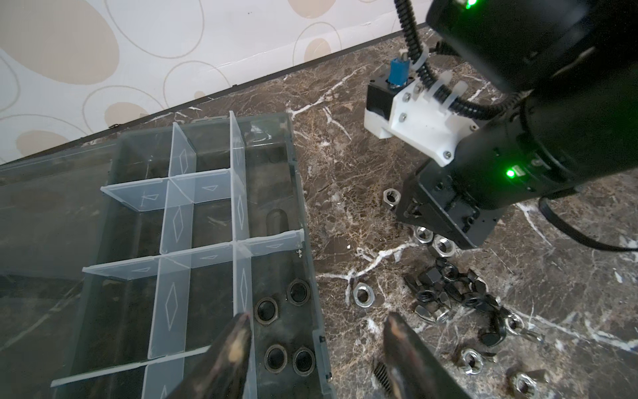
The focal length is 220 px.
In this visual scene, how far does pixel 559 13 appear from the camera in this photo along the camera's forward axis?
3.44 inches

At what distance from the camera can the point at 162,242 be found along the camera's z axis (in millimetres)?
195

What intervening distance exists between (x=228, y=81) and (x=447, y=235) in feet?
1.290

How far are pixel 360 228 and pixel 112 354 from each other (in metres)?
0.265

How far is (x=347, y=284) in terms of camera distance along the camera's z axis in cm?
23.9

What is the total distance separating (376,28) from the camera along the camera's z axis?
44.2 cm

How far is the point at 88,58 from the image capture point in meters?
0.283

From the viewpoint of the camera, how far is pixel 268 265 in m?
0.242

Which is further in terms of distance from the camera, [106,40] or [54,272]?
[106,40]

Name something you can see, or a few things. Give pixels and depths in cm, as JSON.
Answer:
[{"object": "organiser box", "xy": [312, 276], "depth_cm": 19.7}, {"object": "containers", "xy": [178, 221], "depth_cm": 22.7}]

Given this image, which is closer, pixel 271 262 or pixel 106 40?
pixel 271 262

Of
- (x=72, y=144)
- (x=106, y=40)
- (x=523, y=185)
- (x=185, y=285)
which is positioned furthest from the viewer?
(x=72, y=144)

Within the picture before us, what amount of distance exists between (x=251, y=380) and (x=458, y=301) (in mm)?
208

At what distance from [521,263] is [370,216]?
174 mm

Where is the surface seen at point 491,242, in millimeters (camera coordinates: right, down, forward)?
(205, 49, 261)

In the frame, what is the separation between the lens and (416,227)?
26.4 cm

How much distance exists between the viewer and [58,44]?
262 millimetres

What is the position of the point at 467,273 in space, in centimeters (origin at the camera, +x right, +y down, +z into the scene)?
(15.8, 7.4, 23.3)
